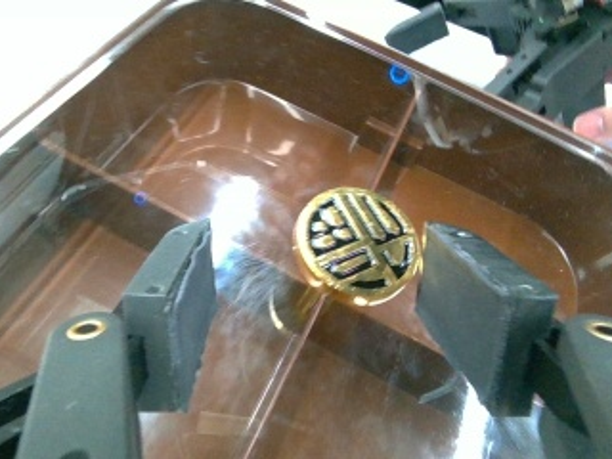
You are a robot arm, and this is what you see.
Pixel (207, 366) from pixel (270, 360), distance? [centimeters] 2.6
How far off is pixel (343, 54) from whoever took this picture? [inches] 8.0
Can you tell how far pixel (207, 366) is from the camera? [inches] 6.7
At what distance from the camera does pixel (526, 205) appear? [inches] 9.0
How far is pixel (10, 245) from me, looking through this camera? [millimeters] 161
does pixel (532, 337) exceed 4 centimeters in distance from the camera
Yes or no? Yes.
